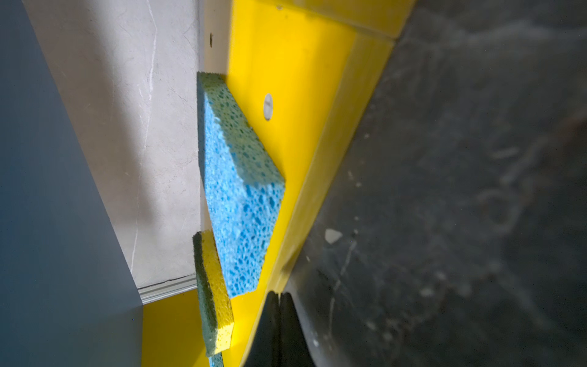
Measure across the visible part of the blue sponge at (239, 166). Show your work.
True size ≈ 11.6 cm
Edge pixels: (221, 78), (261, 267)
Size in the image = sqrt((261 - 221)^2 + (267 - 78)^2) = 193 px
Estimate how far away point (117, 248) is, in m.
0.293
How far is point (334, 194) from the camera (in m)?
0.071
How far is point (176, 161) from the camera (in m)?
0.449
